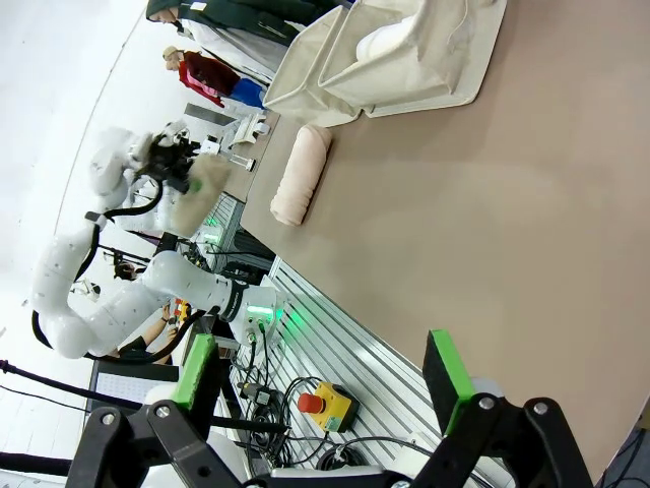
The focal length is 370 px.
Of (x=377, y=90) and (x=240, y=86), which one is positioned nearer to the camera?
(x=377, y=90)

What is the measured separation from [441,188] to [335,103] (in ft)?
1.099

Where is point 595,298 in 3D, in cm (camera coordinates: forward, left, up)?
(24.8, -22.5, -3.9)

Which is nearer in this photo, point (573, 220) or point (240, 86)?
point (573, 220)

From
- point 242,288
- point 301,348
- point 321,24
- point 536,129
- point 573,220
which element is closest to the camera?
point 573,220

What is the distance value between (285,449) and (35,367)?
3.877 meters

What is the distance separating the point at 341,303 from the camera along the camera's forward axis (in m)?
0.563

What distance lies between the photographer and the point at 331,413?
0.651 m

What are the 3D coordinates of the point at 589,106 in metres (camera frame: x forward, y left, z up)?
(0.286, -0.269, 0.148)

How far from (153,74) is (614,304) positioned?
17.205ft

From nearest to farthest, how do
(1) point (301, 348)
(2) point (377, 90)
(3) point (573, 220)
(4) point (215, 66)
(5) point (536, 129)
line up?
(3) point (573, 220) < (5) point (536, 129) < (2) point (377, 90) < (1) point (301, 348) < (4) point (215, 66)

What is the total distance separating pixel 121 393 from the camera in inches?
42.46

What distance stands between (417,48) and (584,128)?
0.210m

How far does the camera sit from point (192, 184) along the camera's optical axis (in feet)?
2.674

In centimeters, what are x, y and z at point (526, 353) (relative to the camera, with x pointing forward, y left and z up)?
(29.0, -18.1, -9.2)

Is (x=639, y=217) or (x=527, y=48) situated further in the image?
(x=527, y=48)

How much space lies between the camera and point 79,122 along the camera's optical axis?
3844mm

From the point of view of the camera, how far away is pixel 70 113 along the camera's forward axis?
376.3 centimetres

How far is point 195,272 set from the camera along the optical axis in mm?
963

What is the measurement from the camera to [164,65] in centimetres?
418.6

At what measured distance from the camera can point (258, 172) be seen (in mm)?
1203

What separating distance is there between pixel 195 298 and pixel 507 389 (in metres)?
0.857

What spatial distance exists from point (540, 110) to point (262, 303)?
895 mm
